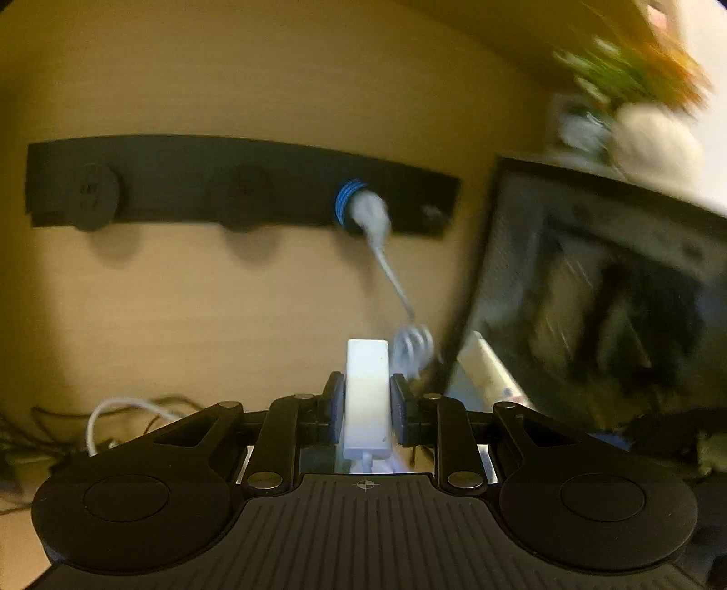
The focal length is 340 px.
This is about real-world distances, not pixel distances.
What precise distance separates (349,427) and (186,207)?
0.287 m

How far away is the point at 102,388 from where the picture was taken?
315 mm

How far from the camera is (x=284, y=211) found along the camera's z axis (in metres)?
0.347

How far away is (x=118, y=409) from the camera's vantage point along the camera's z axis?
0.337 m

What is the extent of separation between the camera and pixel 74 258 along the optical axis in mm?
256

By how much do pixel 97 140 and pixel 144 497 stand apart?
0.335 meters

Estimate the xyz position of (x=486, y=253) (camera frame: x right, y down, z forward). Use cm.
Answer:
(14.9, -5.7, 39.1)

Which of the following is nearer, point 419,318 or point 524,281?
point 524,281

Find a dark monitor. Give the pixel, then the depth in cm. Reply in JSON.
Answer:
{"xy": [614, 295], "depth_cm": 26.2}

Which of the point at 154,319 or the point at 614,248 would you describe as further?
the point at 154,319

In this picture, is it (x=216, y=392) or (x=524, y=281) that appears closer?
(x=524, y=281)

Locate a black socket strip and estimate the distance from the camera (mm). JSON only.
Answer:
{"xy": [227, 191], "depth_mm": 304}

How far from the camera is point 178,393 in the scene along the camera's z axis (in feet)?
1.211

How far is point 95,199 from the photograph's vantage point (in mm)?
232

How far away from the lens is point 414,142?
15.16 inches

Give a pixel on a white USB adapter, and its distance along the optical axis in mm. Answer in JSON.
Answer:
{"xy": [367, 390], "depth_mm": 128}

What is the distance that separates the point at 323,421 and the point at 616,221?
1.015ft

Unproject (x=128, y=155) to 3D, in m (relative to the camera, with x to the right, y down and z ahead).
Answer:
(-0.227, -0.139, 0.245)

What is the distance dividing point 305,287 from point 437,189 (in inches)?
8.34

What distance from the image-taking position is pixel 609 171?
238 millimetres
